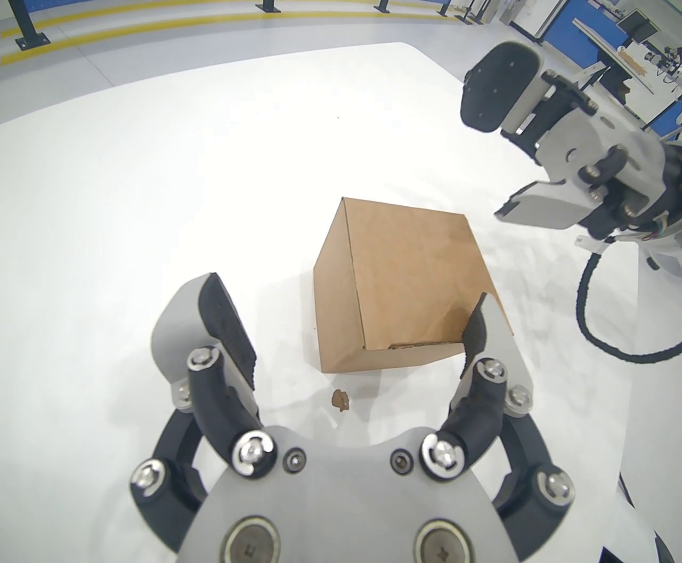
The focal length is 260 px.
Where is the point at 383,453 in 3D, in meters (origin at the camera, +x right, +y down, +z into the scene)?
(0.008, 0.039, 0.057)

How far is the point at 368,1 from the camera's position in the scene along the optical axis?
2.332 m

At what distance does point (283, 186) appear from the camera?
23.0 cm

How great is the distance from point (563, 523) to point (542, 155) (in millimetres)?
275

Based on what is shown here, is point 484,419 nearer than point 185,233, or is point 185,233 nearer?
point 484,419

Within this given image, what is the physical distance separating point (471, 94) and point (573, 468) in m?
0.307

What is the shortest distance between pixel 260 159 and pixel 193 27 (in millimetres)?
1971

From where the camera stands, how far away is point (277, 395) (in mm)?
156

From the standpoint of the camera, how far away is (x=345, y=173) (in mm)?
263

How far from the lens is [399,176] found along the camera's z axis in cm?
28.7

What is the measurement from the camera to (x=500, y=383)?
7.8 cm

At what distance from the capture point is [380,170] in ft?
0.928

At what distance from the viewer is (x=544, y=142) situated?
17.5 centimetres

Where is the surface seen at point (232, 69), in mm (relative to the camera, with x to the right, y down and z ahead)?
(-135, -246, 280)

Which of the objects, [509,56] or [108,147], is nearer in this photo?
[509,56]

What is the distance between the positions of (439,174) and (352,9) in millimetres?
2962

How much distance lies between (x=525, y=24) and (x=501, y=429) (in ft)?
19.584

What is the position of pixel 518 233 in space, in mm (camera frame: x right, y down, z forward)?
(210, -60, 308)

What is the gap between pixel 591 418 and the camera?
21.8 centimetres

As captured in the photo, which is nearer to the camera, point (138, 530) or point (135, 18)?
point (138, 530)

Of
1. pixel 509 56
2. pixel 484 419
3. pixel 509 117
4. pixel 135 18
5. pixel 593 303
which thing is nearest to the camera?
pixel 484 419

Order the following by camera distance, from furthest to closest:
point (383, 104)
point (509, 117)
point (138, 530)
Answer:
1. point (383, 104)
2. point (509, 117)
3. point (138, 530)

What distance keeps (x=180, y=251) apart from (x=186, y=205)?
4.2cm
